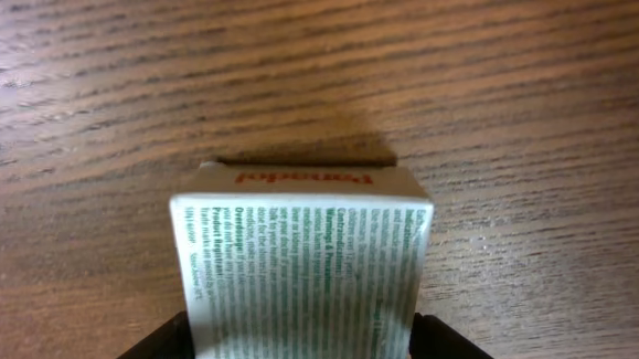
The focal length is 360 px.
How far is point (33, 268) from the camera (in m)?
0.10
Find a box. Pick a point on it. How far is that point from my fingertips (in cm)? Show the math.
Where the fingertips would meet: pixel (312, 329), depth ≈ 9.5 cm
Box: pixel (299, 275), depth ≈ 7.2 cm
Ahead = object depth - fingertip depth = 7.2 - 9.5 = -2.3 cm
Right of the fingertips ≈ -0.3 cm
Down from the fingertips ≈ -1.9 cm
Straight-line distance = √(ahead² + right² + down²) = √((-2.3)² + (-0.3)² + (-1.9)²) = 3.0 cm
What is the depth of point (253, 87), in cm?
8.4
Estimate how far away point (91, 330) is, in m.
0.11
